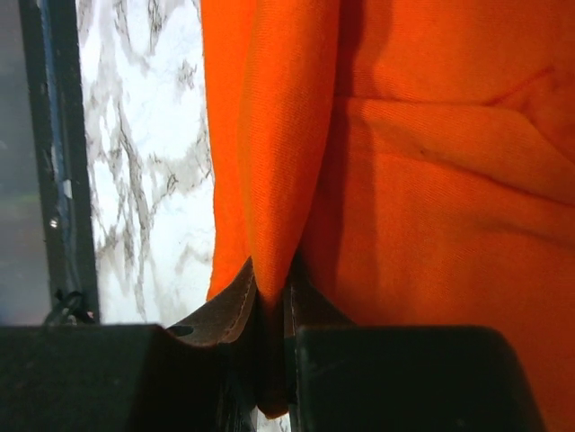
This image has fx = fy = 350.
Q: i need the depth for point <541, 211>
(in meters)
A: 0.087 metres, roughly.
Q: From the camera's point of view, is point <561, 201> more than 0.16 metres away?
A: No
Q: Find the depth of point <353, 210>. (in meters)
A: Depth: 0.119 metres.
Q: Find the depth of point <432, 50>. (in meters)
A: Its depth is about 0.096 metres.
